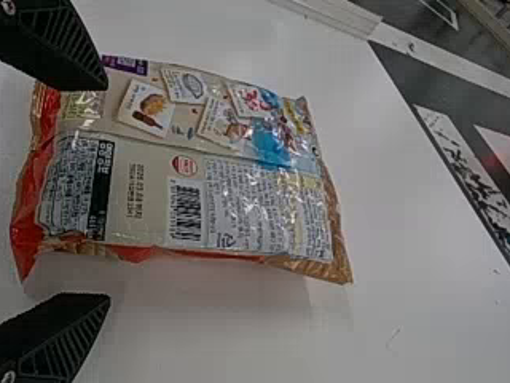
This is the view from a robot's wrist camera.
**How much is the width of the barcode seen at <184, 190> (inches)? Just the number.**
0.6

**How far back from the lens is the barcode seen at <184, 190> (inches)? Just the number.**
7.7

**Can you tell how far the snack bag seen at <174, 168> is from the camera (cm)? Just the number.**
19.9

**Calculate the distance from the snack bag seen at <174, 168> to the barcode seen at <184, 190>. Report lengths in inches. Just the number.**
0.6

